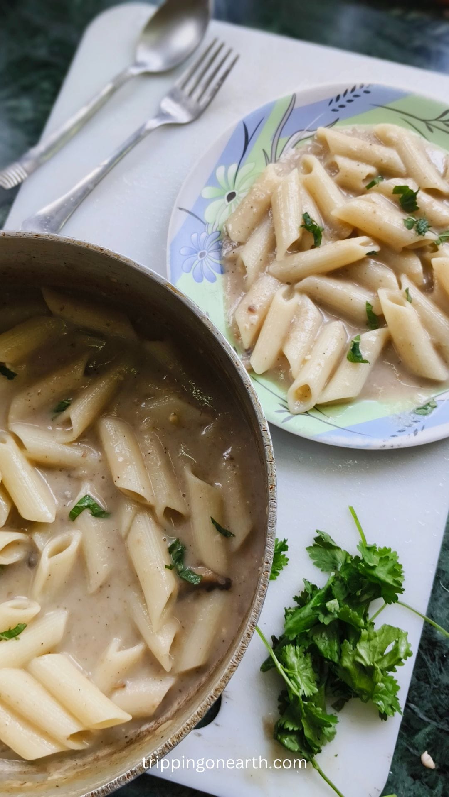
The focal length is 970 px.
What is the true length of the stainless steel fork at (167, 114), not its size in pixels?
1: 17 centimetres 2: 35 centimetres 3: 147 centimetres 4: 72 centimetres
1
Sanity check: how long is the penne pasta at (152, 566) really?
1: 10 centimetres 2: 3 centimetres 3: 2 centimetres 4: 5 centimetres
4
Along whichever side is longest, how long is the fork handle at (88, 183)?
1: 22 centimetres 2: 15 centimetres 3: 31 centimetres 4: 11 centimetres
4
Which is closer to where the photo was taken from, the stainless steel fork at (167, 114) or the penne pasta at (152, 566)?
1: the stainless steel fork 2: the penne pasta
2
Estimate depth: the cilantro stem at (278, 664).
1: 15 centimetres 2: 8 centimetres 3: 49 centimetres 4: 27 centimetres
3
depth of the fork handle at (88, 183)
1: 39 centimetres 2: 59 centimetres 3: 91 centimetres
2
